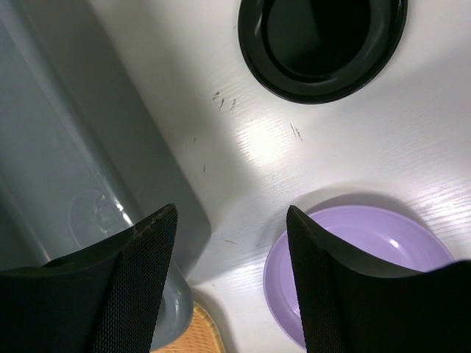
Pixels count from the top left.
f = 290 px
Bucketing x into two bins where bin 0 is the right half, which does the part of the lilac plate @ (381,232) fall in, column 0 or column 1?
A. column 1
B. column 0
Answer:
B
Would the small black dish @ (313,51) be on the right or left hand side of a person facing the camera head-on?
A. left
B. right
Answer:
A
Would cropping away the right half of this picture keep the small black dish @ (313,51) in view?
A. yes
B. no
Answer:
B
